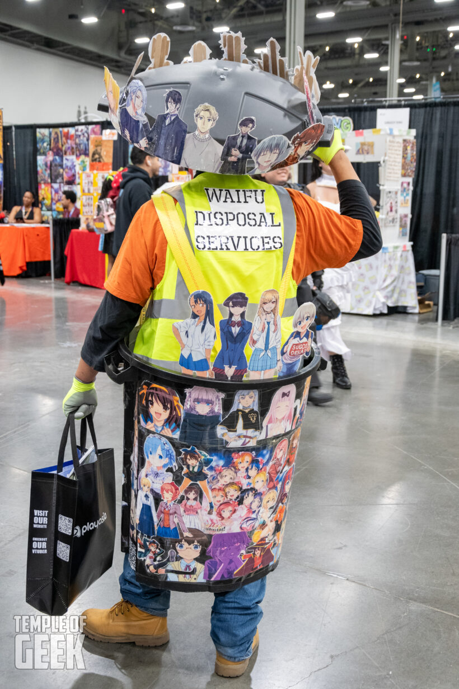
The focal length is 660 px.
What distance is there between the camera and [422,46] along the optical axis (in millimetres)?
11305

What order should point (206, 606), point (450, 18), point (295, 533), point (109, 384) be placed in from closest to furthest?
point (206, 606)
point (295, 533)
point (109, 384)
point (450, 18)

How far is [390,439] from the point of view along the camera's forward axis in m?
3.43

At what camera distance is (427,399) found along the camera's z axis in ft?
13.5

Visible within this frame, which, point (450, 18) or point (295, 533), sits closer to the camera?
point (295, 533)

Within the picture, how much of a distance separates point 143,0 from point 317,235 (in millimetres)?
12266

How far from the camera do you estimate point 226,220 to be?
137cm

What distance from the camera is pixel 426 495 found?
9.14 feet

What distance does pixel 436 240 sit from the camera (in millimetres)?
8297

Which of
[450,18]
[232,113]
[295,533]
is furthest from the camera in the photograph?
[450,18]

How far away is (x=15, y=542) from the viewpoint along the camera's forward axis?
2.30m

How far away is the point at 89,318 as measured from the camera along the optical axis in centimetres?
641

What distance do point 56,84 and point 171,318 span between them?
14.3 meters

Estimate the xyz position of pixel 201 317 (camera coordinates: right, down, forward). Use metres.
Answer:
(-0.06, -0.06, 1.37)

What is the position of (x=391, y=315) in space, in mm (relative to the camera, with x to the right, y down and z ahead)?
(1740, -310, 7043)

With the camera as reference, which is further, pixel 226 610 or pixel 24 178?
pixel 24 178

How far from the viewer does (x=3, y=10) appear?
1194 cm

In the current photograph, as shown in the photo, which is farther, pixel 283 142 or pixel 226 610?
pixel 226 610

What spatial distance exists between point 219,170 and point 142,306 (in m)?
0.36

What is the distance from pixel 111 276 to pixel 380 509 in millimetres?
1699

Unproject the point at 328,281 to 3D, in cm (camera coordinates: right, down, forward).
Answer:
(62, -40, 415)

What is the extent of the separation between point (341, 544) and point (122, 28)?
12.5 metres

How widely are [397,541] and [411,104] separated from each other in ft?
22.8
